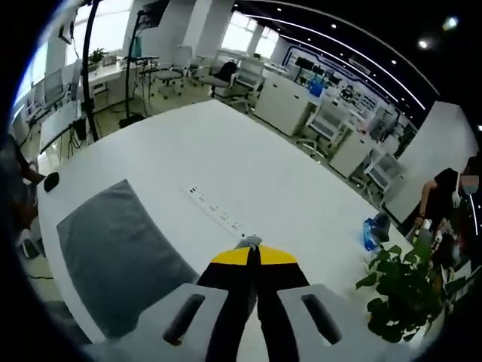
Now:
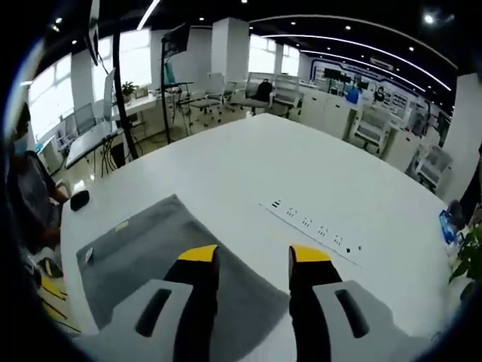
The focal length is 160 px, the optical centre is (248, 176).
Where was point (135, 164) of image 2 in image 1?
[95, 146]
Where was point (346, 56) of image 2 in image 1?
[325, 50]
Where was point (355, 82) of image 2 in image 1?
[326, 76]
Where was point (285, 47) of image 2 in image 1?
[266, 29]
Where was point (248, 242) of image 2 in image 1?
[170, 217]
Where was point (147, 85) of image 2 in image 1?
[117, 51]
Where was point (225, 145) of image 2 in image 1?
[168, 133]
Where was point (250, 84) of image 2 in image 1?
[216, 61]
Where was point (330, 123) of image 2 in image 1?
[285, 112]
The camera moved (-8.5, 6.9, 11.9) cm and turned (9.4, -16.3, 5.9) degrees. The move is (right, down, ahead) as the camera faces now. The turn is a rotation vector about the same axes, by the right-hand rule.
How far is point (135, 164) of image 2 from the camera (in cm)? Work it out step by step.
Match in image 1: (95, 146)
Lens distortion: too large to triangulate
Estimated depth ≈ 47.3 cm
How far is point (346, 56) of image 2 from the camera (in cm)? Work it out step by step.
Match in image 1: (325, 50)
Lens distortion: too large to triangulate
Estimated depth ≈ 398.6 cm
